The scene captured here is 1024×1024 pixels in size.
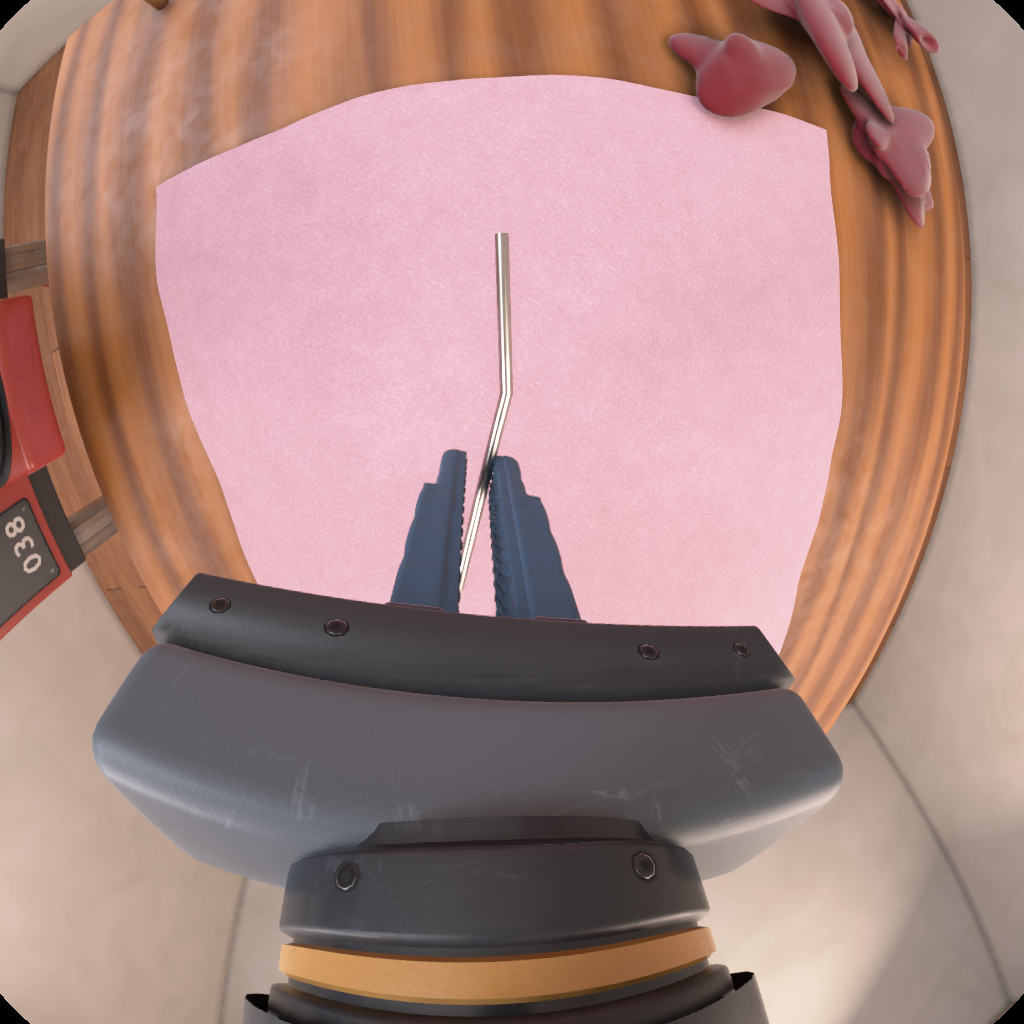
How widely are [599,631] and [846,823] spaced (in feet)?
9.238

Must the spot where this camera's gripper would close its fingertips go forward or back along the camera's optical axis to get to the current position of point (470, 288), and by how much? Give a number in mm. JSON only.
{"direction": "forward", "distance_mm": 75}

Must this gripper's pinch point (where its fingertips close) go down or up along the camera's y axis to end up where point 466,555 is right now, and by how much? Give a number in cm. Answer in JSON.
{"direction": "down", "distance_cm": 4.1}

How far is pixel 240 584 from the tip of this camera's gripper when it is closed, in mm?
144

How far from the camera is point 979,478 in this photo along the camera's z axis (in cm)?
107.4

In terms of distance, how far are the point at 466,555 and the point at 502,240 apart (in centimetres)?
15.4

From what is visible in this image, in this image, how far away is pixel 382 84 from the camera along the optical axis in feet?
0.642

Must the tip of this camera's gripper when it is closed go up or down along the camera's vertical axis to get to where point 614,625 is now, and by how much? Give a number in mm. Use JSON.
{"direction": "down", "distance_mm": 41}

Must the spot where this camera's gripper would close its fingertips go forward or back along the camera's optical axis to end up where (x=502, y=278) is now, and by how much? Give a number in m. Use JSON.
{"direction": "back", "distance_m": 0.045}

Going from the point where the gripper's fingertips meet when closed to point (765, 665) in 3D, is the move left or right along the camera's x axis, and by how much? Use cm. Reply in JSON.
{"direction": "right", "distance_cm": 7.1}

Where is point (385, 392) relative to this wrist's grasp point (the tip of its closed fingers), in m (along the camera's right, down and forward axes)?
(-0.082, -0.076, 0.106)

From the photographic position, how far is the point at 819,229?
25.6cm

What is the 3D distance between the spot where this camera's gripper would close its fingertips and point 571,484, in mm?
167

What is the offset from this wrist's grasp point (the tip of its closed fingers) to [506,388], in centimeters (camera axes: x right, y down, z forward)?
(1.4, -3.7, -2.3)

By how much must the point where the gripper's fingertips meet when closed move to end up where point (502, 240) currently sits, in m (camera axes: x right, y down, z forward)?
(0.013, -0.097, -0.052)

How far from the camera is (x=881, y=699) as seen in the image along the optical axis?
1758 mm

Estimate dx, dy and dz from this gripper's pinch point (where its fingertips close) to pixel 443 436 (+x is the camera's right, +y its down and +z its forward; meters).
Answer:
(-0.038, -0.043, 0.126)

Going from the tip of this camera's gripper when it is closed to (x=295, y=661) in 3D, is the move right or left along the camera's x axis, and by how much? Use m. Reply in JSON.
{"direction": "left", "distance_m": 0.018}

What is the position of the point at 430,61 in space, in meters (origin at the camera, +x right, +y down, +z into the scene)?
(-0.063, -0.348, 0.189)

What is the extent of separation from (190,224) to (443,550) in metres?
0.373
